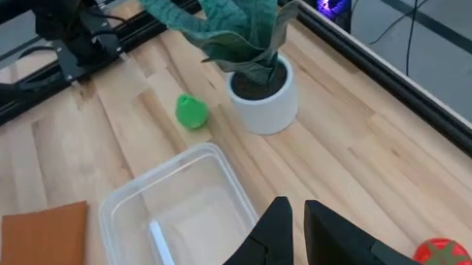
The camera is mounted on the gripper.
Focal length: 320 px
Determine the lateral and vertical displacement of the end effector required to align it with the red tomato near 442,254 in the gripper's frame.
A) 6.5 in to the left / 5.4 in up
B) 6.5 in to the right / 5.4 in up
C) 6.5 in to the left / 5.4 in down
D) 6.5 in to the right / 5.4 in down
D)
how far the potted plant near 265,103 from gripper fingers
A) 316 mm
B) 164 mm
A)
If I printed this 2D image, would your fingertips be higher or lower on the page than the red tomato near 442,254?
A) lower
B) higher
B)
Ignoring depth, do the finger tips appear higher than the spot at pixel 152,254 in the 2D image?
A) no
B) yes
B)
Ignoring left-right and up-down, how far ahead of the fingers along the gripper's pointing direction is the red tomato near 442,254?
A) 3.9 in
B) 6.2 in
B)
